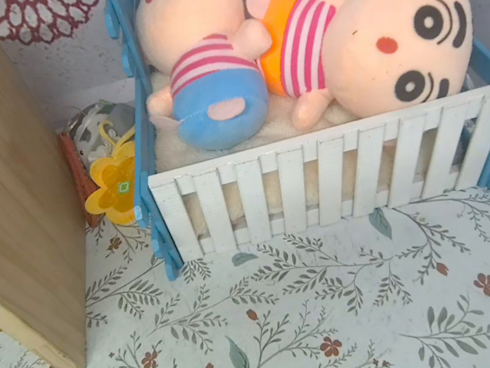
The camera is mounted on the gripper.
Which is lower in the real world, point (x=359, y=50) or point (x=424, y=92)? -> point (x=424, y=92)
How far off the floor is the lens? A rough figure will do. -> around 0.32 meters
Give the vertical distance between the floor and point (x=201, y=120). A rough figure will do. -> around 0.10 meters
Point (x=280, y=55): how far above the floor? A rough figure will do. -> around 0.11 meters
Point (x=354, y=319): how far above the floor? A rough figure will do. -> around 0.00 meters
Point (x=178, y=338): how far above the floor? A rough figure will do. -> around 0.00 meters
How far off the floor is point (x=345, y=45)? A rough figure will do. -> around 0.13 meters
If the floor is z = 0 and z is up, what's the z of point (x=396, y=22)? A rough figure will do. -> around 0.15 meters
